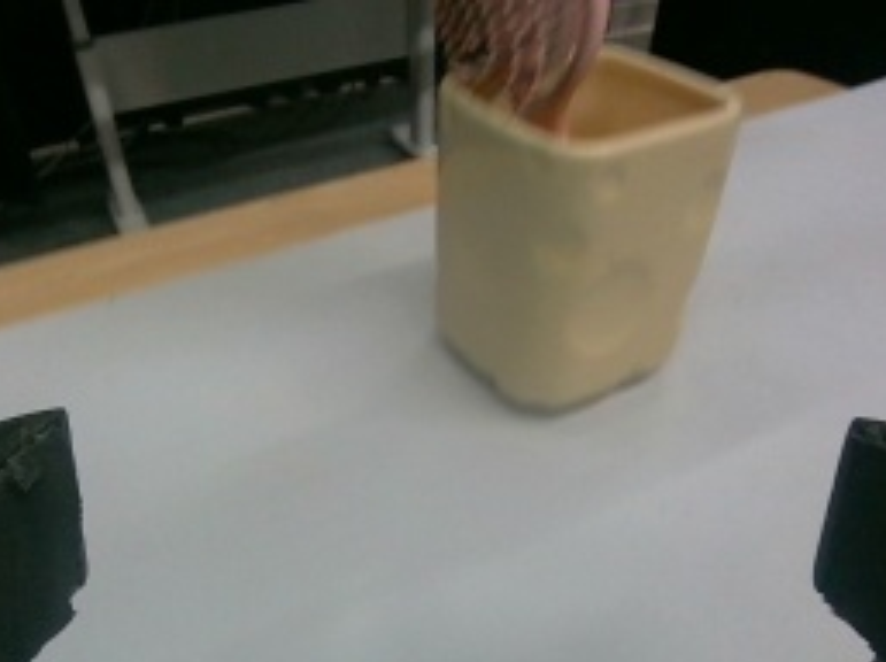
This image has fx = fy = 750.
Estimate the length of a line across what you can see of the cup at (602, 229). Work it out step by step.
True size ≈ 9.5 cm
Edge pixels: (439, 229), (708, 229)
Size in pixels = 708 − 439 = 269 px
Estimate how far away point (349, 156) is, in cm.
188.9
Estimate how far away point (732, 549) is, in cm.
24.6
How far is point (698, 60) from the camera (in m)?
1.365
